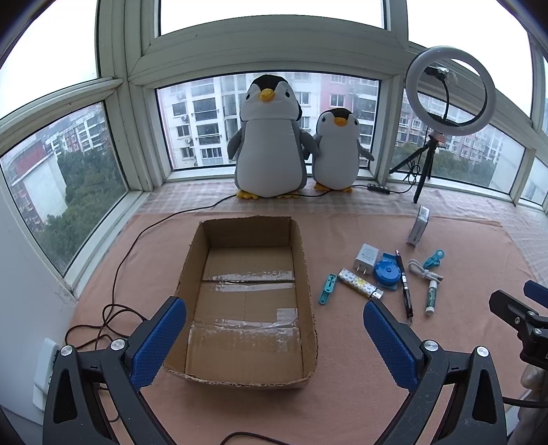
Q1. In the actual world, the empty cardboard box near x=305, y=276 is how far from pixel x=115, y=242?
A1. 457 millimeters

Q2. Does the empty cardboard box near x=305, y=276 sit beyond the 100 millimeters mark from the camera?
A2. yep

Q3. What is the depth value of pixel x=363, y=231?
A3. 429 millimeters

